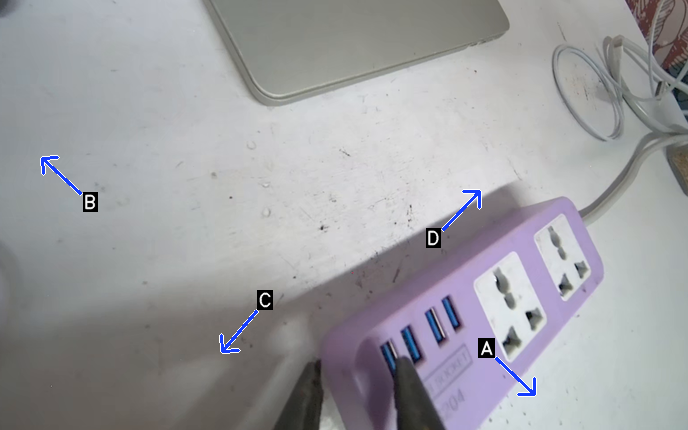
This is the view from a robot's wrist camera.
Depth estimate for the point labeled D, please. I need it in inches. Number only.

7.1

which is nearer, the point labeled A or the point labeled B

point labeled B

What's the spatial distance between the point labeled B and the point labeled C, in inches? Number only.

3.3

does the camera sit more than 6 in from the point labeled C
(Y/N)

N

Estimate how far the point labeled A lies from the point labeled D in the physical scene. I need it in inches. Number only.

4.2

